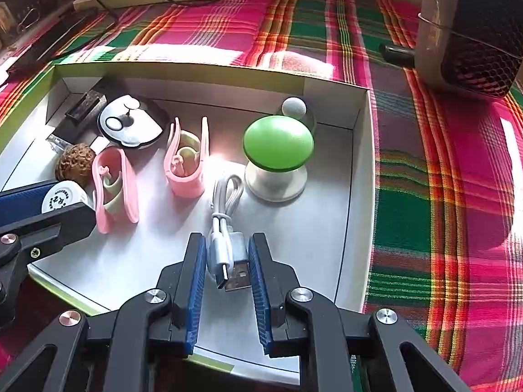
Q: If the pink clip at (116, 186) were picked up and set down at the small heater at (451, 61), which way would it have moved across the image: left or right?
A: right
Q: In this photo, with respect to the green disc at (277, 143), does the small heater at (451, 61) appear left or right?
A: right
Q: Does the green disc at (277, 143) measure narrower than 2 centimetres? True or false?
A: false
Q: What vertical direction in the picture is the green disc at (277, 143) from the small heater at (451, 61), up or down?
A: down
